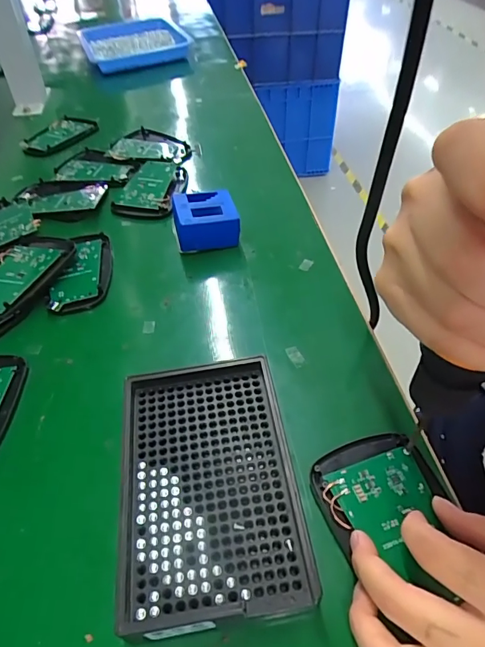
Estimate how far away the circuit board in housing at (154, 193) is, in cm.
46.4
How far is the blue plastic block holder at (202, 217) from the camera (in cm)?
40.0
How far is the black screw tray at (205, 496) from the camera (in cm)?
24.5
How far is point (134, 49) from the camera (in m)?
0.76
